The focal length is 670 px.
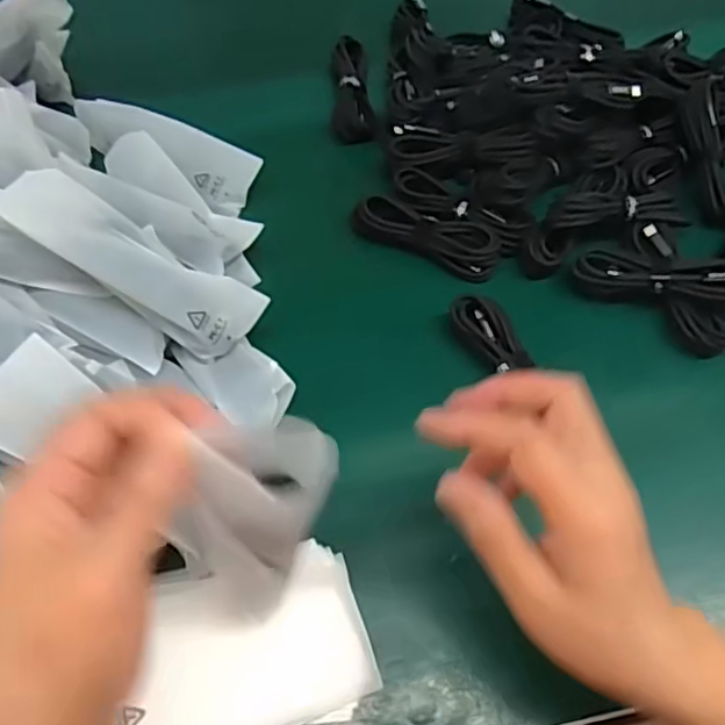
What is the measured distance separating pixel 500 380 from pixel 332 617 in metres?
0.163

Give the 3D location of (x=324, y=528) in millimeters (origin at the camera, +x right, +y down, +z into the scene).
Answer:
(-29, 129, 524)

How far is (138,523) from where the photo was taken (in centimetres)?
22.7

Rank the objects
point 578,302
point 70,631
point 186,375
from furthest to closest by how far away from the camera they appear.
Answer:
1. point 578,302
2. point 186,375
3. point 70,631

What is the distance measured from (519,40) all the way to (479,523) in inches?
17.15

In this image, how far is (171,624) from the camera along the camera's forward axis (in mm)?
356

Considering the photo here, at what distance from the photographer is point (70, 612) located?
0.200 meters

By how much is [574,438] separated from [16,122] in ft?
1.275

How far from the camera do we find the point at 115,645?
0.219 metres

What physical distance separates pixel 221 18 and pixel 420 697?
0.635 metres

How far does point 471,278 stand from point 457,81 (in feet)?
0.592

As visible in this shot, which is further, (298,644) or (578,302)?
(578,302)

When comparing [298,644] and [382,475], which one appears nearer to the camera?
[298,644]

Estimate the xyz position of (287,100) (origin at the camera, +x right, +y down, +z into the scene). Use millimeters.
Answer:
(-81, -282, 725)

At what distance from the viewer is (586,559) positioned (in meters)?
0.255

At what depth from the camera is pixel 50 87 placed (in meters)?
0.557

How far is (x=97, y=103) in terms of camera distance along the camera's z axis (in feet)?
1.712

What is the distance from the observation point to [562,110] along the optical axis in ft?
1.611

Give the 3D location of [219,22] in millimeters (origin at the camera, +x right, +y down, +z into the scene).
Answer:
(-144, -340, 674)

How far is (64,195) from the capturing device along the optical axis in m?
0.383

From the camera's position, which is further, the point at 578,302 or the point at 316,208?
the point at 316,208

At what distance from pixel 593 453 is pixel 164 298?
25.8 cm

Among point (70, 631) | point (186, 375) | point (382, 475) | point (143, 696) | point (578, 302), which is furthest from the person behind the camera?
point (382, 475)
